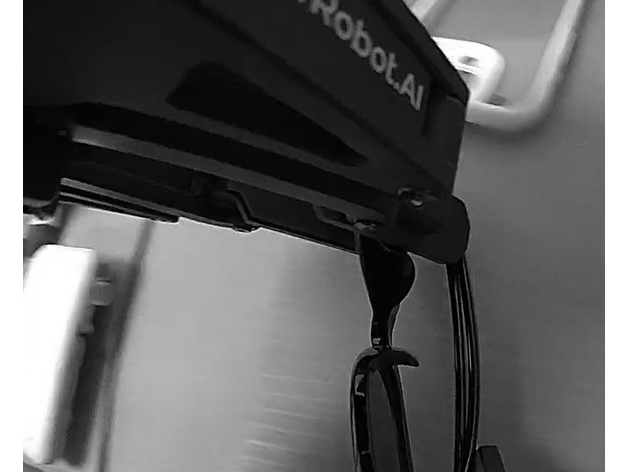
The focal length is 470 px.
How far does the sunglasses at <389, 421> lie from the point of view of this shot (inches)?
3.6
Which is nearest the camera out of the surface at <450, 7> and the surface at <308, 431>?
surface at <308, 431>
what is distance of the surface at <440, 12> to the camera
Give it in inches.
8.3
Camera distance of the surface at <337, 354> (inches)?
6.2
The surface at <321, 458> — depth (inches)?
5.6
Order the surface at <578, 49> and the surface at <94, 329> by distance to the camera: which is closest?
surface at <578, 49>
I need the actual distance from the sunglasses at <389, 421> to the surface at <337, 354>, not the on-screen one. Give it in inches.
2.6
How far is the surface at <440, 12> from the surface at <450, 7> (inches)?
0.2
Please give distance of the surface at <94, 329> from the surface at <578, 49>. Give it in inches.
10.3
